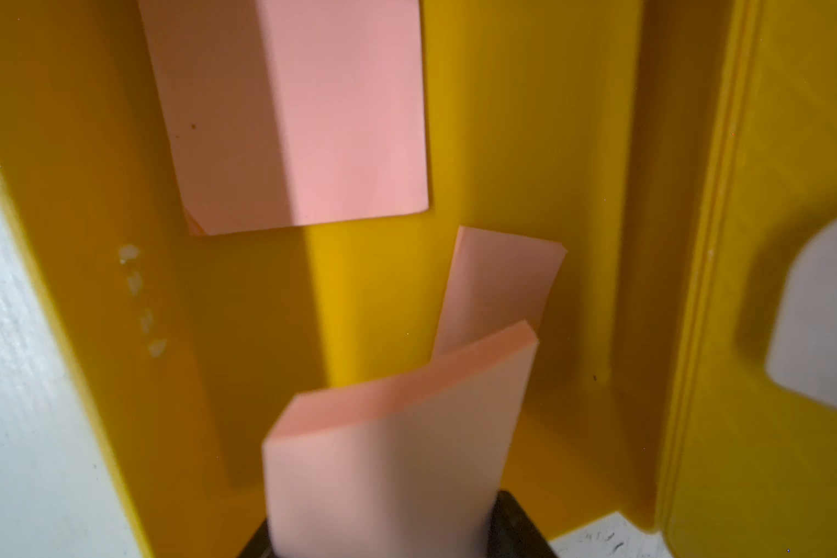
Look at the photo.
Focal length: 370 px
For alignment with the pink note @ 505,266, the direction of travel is right.
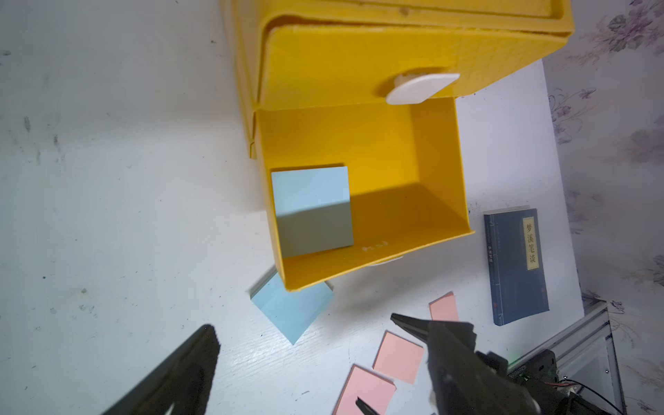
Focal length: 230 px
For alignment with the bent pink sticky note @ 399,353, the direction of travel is right.
